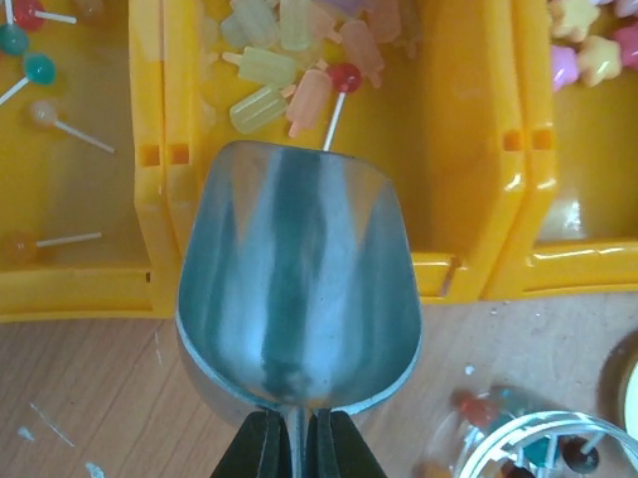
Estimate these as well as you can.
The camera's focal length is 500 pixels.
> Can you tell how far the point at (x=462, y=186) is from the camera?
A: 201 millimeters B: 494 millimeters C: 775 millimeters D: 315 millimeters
A
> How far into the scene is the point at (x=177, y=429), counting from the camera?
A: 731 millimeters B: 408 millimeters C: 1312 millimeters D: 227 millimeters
D
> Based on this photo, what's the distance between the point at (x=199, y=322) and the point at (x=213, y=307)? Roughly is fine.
5 millimeters
